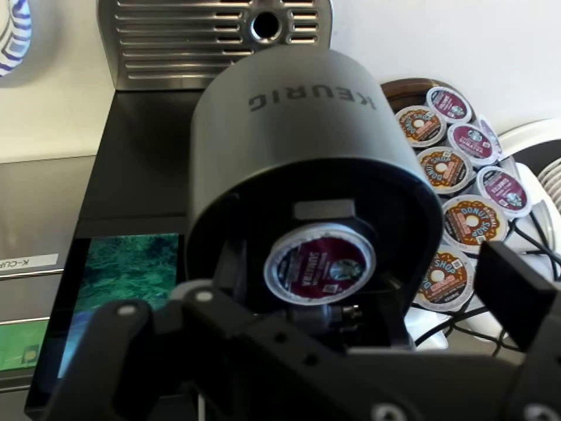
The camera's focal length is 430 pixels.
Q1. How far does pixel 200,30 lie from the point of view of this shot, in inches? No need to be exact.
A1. Maybe 14 inches.

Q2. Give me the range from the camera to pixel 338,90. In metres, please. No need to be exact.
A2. Pixel 338,90 sits about 0.19 metres away.

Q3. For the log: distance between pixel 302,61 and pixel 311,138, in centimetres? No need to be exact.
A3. Looks like 6 centimetres.

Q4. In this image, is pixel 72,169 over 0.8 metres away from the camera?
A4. no

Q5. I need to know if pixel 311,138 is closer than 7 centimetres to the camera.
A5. no

